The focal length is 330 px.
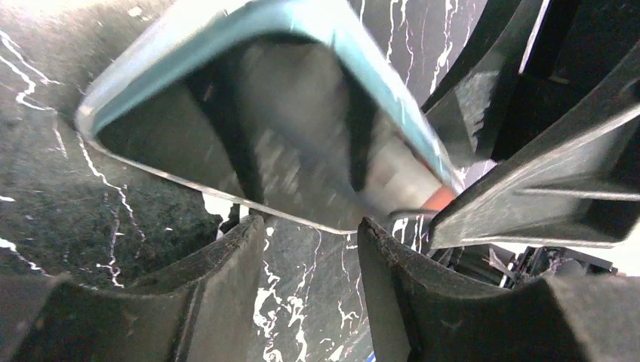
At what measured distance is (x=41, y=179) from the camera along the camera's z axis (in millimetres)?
87

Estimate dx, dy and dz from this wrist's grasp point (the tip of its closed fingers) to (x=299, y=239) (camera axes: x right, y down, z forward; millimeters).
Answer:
(-6, 12, 28)

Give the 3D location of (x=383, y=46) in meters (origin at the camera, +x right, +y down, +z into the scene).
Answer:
(0.039, -0.076, 0.180)

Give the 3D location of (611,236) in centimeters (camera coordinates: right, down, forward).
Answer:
(12.0, 2.1, 13.0)

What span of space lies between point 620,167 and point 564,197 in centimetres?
2.3

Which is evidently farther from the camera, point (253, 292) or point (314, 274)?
point (314, 274)

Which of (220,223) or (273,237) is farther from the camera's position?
(273,237)

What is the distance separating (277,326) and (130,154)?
0.445ft

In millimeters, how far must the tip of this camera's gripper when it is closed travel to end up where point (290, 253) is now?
34

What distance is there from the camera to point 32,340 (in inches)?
1.27

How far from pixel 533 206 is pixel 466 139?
0.175ft

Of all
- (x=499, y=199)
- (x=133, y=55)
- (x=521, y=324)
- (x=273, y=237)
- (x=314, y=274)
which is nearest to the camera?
(x=521, y=324)

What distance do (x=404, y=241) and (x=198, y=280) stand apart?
0.24 m

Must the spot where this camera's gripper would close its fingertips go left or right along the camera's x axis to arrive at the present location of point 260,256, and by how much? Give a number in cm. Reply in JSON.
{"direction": "left", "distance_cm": 2.1}

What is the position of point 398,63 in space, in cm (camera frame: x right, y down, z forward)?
(5.0, -7.2, 19.5)

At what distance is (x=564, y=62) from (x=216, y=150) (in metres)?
0.15

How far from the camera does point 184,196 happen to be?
0.392 feet

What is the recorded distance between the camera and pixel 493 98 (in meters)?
0.16

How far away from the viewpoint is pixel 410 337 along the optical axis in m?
0.07

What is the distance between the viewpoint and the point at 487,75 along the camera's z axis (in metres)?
0.15

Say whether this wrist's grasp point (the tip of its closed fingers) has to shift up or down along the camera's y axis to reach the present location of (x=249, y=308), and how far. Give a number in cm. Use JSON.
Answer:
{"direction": "down", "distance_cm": 2.7}

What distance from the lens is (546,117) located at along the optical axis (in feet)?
0.51

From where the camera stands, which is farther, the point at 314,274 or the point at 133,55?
the point at 314,274

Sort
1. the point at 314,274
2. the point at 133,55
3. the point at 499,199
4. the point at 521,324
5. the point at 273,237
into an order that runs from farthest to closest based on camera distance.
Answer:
the point at 314,274 > the point at 273,237 > the point at 499,199 > the point at 133,55 > the point at 521,324

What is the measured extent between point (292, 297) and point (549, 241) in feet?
0.43

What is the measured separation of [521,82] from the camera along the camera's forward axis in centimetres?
16.1

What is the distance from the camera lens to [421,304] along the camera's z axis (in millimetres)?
62
